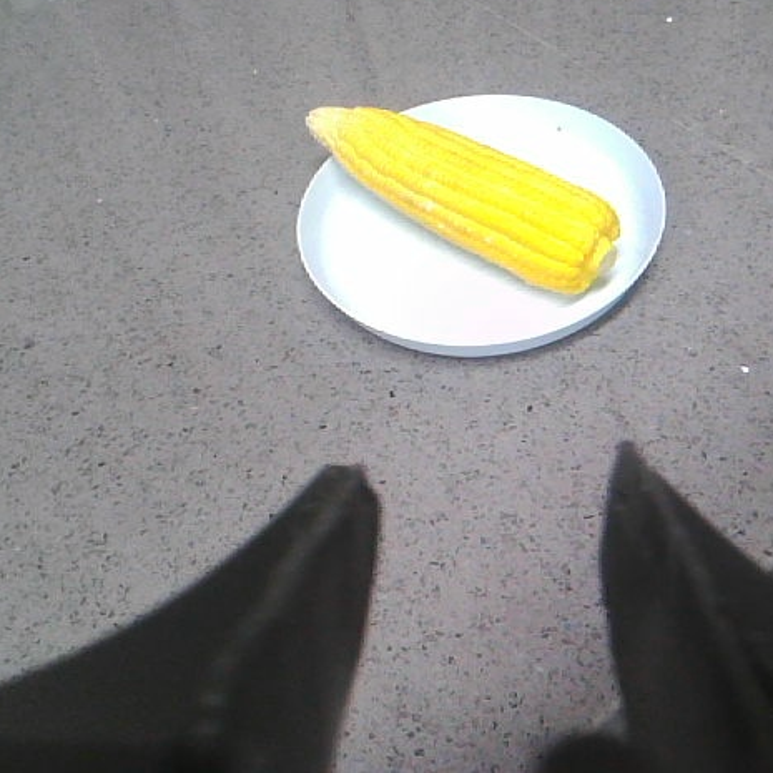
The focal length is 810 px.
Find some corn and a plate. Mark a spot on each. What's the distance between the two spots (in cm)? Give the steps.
Corn: pixel (487, 200), depth ≈ 37.4 cm
Plate: pixel (411, 286), depth ≈ 39.5 cm
Offset in the image plane ≈ 5.3 cm
Depth offset = 39.5 − 37.4 = 2.1 cm
Straight-line distance = √(offset in the image plane² + depth offset²) = √(5.3² + 2.1²) = 5.7 cm
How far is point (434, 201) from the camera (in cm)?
38.9
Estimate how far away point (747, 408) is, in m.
0.340
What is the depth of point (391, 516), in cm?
32.3
